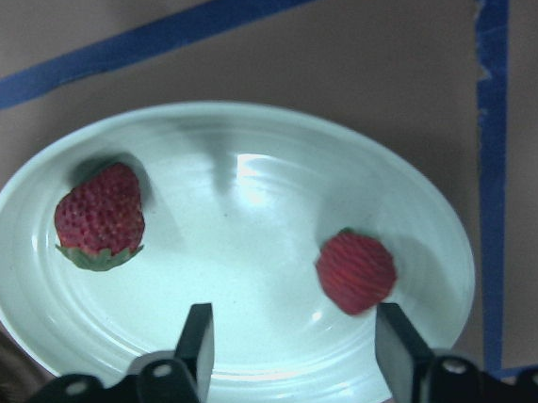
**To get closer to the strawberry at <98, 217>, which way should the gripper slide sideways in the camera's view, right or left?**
left

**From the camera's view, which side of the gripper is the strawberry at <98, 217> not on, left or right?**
right

